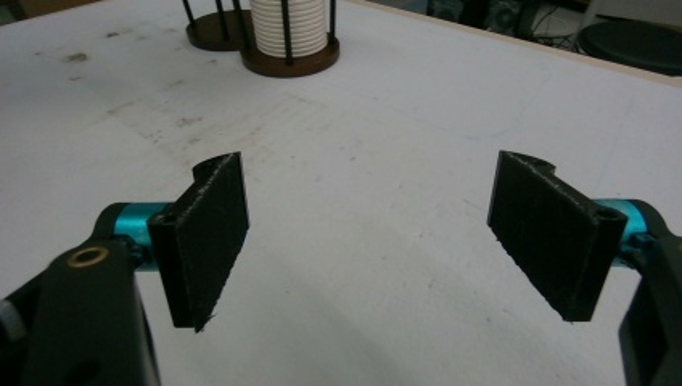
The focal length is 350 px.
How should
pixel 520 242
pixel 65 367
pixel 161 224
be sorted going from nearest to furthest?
pixel 65 367 < pixel 161 224 < pixel 520 242

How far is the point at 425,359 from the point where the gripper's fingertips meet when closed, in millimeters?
87

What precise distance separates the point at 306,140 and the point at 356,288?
0.133 meters

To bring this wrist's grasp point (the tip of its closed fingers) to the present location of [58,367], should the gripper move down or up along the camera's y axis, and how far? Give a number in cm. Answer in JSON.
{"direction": "down", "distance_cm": 1.6}

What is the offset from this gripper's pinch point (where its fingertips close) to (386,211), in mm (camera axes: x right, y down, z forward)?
(20, 5, 108)

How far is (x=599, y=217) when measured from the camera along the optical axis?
0.233ft

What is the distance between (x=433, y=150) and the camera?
0.864ft

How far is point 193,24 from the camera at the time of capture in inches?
16.51

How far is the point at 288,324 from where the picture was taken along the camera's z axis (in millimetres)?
170

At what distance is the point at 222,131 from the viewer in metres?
0.285

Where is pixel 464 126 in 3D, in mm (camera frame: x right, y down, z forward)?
(101, -54, 285)

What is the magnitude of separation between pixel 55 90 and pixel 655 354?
1.470 ft

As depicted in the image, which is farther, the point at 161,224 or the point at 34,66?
the point at 34,66

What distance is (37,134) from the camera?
0.937 feet

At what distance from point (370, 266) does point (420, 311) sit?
35 millimetres

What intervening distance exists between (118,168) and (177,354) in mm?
158

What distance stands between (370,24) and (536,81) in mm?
216

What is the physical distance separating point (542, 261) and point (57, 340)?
98mm

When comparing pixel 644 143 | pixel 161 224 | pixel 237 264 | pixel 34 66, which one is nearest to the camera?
pixel 161 224

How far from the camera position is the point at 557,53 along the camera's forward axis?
1.246 ft

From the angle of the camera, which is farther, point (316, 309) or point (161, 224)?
point (316, 309)

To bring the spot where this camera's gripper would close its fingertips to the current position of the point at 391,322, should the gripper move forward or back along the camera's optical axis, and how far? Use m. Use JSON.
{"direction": "forward", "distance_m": 0.057}

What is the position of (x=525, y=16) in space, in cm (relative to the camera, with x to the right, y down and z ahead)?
(87.4, -83.3, 164.3)

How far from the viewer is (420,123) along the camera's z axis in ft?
0.947

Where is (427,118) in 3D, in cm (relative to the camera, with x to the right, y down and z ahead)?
(7.3, -6.2, 29.4)

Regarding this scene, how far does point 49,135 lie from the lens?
0.283 meters

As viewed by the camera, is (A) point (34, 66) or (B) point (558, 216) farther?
(A) point (34, 66)
